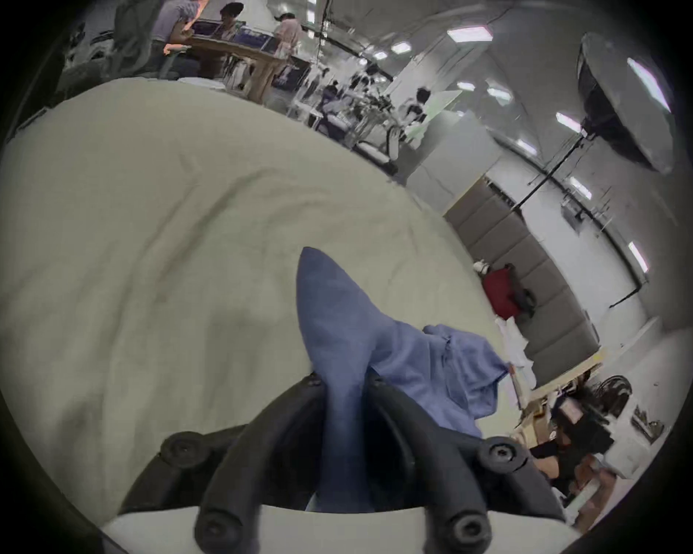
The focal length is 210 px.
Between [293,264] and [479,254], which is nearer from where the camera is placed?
[293,264]

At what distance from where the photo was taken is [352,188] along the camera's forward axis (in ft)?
1.676

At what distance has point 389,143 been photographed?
2.572 metres

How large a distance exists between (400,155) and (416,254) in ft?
11.834

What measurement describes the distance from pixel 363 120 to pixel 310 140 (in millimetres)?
3260

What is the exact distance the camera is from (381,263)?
0.355m

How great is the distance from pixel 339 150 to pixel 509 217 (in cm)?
89.9

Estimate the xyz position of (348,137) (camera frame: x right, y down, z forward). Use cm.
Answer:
(4.5, -244.0, 315.0)

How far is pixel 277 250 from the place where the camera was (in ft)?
0.750

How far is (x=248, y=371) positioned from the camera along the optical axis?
137 millimetres

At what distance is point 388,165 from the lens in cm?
264.7

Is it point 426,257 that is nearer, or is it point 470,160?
point 426,257

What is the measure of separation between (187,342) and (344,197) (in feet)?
1.317

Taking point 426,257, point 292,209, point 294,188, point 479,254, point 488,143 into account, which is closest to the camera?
point 292,209

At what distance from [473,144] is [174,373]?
12.250 ft

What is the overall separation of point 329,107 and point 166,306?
12.570 ft

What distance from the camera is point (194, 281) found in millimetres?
148

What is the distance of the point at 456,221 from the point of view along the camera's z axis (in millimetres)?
1127

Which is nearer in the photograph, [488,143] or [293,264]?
[293,264]

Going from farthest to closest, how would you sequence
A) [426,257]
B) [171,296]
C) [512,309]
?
1. [512,309]
2. [426,257]
3. [171,296]

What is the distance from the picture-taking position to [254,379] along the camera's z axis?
0.446 ft

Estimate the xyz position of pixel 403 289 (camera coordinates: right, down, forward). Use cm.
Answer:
(9.8, 2.2, 35.1)

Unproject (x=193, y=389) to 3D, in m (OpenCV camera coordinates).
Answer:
(-0.104, 0.076, 0.104)
